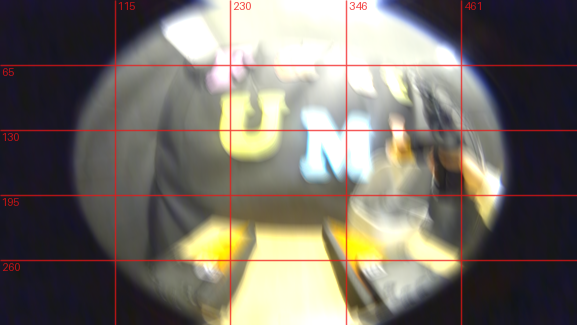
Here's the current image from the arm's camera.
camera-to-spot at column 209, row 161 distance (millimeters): 693
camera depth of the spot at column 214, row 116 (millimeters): 702
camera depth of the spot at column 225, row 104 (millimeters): 695
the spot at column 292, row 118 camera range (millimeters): 706
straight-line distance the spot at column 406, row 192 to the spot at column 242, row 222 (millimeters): 1056
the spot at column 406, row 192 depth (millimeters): 711
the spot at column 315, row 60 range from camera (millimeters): 728
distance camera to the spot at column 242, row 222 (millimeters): 702
